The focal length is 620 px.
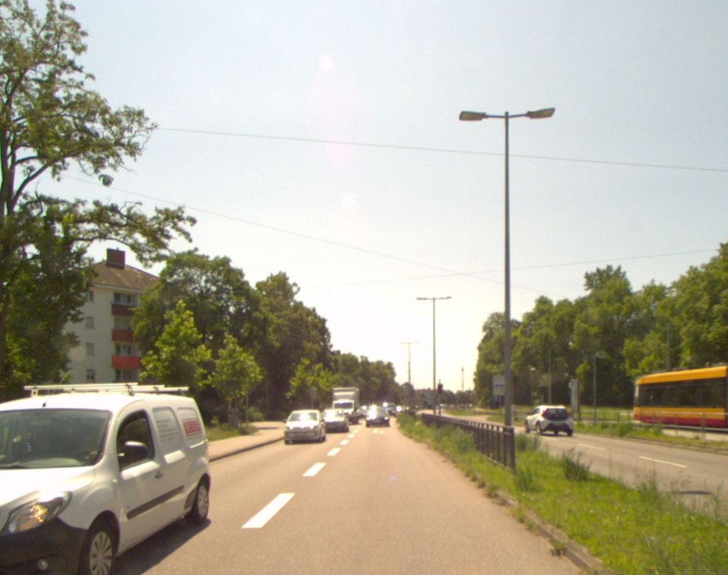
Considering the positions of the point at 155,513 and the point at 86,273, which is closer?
the point at 155,513

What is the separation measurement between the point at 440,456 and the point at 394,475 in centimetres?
474

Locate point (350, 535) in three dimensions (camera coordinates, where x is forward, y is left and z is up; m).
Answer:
(7.47, 0.18, -3.16)

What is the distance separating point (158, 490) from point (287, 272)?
70.7m

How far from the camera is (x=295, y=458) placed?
19.4 metres

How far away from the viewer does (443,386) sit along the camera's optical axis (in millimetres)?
43639

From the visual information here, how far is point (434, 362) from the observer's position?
135 ft

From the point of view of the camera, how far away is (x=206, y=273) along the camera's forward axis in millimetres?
48879

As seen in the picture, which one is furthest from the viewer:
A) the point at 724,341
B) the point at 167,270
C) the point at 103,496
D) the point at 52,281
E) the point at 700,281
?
the point at 700,281

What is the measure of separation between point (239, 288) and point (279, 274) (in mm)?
29361

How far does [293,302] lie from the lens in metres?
76.8

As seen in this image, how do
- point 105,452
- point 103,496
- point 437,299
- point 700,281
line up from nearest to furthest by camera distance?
point 103,496 < point 105,452 < point 437,299 < point 700,281

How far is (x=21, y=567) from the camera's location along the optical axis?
4248 millimetres

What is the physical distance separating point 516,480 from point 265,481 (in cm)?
575

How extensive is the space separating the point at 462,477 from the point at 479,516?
183 inches

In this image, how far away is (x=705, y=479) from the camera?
1262 centimetres

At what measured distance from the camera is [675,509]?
23.3 ft

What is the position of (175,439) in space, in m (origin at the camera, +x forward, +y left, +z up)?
(7.39, 2.29, -1.86)

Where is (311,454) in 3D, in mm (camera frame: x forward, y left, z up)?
(20705, 1810, -5762)

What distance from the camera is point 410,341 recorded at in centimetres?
7154

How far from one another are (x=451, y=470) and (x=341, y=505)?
5444mm

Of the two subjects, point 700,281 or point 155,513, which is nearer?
point 155,513

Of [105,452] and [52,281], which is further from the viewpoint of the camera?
[52,281]
